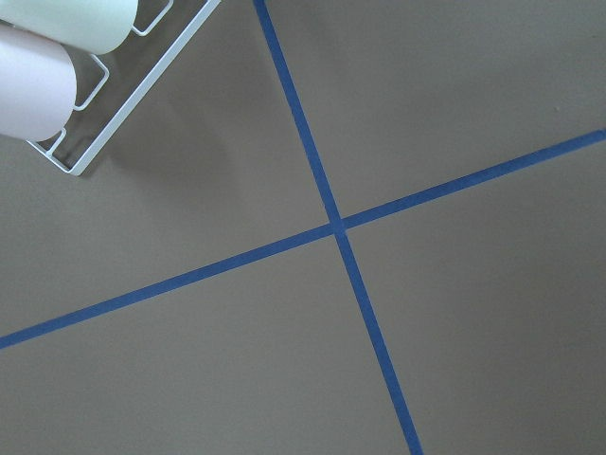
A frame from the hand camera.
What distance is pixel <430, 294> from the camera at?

14.2 in

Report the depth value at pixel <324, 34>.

15.0 in

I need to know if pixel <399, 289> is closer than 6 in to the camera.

no

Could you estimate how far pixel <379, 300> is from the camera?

14.3 in

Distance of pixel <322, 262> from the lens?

14.5 in

